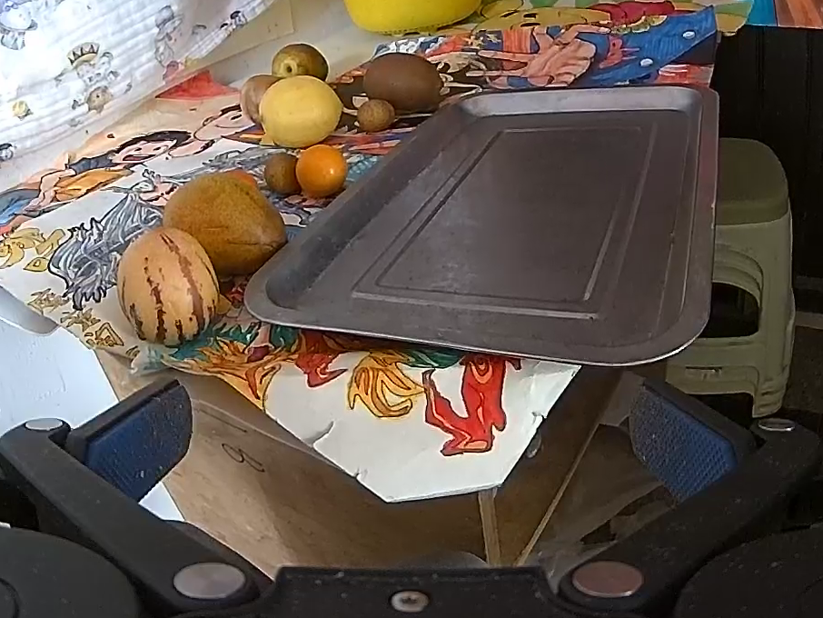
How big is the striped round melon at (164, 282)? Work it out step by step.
True size ≈ 5.2 cm
Edges: (139, 236), (194, 336)
Size in pixels = √((194 − 139)² + (336 − 236)²) = 114 px
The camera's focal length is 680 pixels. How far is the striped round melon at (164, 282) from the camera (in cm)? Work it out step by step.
Depth = focal length × true size ÷ size in pixels = 680 × 5.2 ÷ 114 = 31.0 cm
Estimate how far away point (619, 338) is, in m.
0.25
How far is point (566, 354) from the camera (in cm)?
22.9
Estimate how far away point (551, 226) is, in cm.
34.1
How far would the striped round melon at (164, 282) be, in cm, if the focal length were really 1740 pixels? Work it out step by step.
Depth = focal length × true size ÷ size in pixels = 1740 × 5.2 ÷ 114 = 79.4 cm
